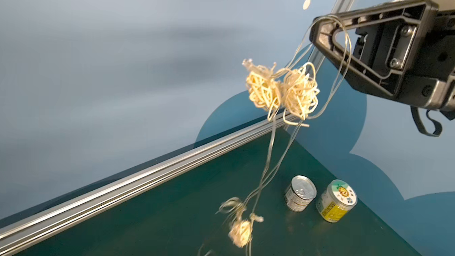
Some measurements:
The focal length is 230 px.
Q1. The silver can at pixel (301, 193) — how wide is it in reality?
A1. 9.0 centimetres

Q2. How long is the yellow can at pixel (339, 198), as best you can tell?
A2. 10.9 centimetres

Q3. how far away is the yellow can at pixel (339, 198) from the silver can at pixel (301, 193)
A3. 10.2 centimetres

